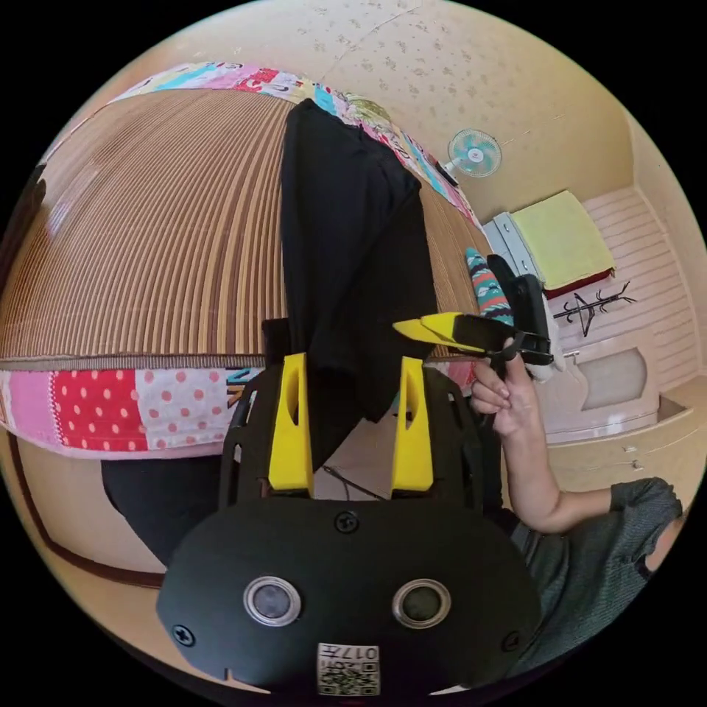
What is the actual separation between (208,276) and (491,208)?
2568mm

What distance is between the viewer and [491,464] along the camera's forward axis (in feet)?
1.367

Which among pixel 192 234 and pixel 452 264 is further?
pixel 452 264

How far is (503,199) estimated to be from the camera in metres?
1.385

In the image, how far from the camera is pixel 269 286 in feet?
0.663

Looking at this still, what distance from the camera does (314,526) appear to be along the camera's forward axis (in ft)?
0.147

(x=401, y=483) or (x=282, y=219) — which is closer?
(x=401, y=483)

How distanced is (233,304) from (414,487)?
0.203m

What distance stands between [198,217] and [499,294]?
781 millimetres

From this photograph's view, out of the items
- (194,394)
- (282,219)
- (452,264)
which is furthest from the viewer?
(452,264)

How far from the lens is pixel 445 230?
2.025ft

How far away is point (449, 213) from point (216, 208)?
3.025 ft

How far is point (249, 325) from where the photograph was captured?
0.596ft

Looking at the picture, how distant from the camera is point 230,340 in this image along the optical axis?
0.550 ft

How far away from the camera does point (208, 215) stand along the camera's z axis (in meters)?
0.167

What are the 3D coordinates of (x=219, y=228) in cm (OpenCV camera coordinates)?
(-15.3, -14.9, 17.4)

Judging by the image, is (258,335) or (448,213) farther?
(448,213)

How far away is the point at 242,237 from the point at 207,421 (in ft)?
0.652

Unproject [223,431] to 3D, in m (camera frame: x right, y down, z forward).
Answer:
(-0.130, 0.069, 0.173)

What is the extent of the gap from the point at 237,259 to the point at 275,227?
0.076m

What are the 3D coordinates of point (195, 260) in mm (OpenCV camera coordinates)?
(-160, -101, 155)

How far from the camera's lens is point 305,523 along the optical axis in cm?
4.5

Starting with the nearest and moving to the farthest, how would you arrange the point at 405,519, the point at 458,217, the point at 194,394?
1. the point at 405,519
2. the point at 194,394
3. the point at 458,217
